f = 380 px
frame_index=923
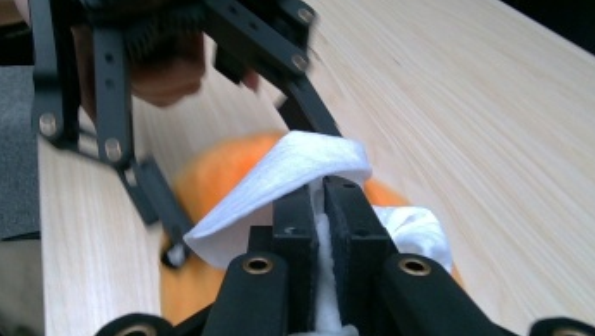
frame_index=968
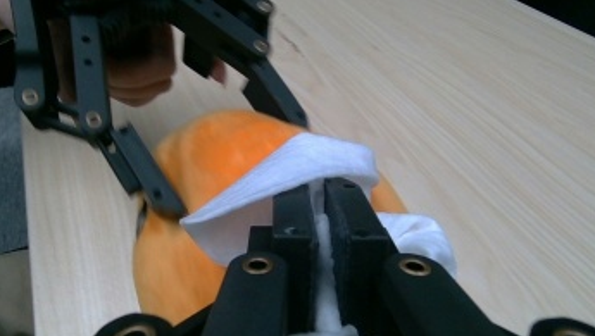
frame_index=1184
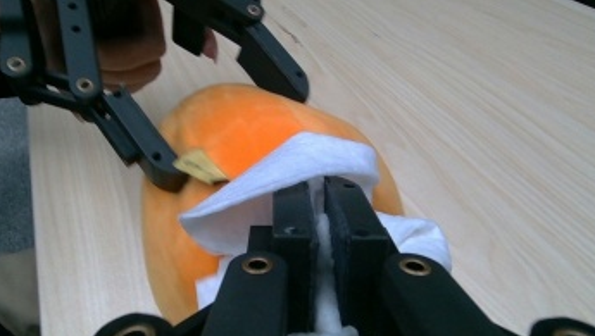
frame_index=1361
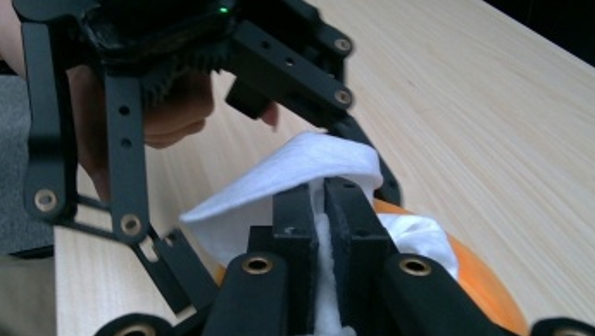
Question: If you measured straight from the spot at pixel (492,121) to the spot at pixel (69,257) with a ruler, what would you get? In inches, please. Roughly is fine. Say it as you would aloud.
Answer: fifteen inches

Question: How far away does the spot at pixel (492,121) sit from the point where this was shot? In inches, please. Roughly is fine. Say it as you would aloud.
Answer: fifteen inches

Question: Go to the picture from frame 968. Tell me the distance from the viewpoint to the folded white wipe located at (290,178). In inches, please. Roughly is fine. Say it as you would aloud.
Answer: four inches

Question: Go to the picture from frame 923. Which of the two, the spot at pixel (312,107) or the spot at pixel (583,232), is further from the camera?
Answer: the spot at pixel (583,232)

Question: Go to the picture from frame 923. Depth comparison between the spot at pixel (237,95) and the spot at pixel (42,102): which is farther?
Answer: the spot at pixel (237,95)

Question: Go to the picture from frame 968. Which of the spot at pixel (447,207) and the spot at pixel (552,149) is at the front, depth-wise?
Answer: the spot at pixel (447,207)

